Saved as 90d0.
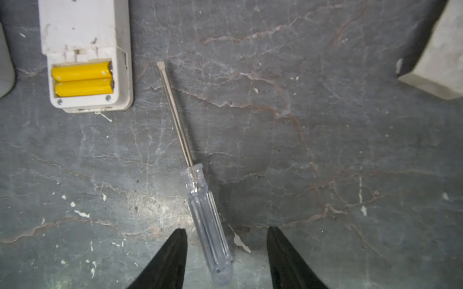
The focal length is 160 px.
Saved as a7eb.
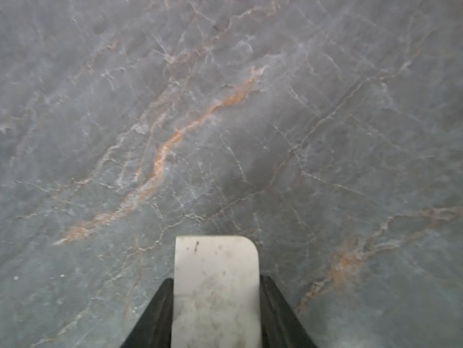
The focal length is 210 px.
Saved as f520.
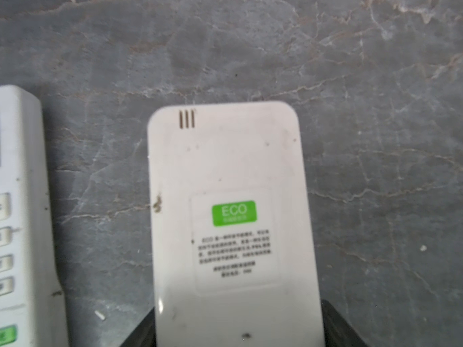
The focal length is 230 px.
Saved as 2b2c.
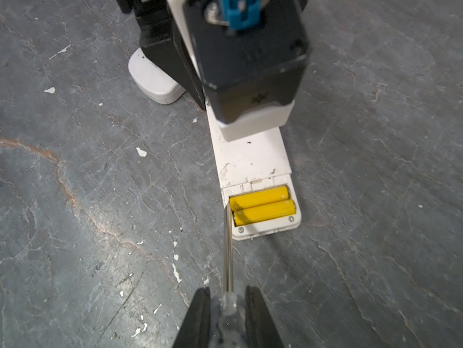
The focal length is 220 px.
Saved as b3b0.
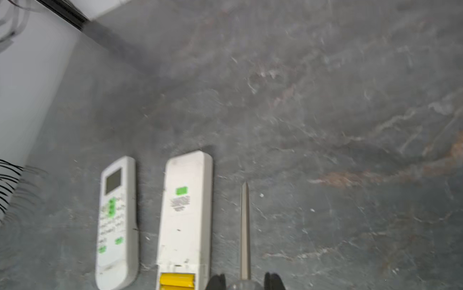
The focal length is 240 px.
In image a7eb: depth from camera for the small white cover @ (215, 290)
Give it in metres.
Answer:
About 0.087 meters.
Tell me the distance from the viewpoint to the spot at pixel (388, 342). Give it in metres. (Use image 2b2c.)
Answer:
Around 0.146 meters.
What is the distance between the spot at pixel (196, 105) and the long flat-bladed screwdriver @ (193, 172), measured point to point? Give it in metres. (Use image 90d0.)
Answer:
roughly 0.045 meters
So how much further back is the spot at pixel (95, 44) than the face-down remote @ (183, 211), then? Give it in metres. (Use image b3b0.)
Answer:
Around 0.341 meters, I think.
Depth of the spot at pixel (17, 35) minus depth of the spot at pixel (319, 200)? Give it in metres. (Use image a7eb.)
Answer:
0.069 meters farther.
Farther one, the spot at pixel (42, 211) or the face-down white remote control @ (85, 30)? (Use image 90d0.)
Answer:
It's the spot at pixel (42, 211).
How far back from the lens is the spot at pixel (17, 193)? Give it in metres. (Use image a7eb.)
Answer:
The spot at pixel (17, 193) sits about 0.155 meters away.
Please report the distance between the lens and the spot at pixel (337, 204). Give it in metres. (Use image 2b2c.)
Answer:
I'd say 0.172 meters.
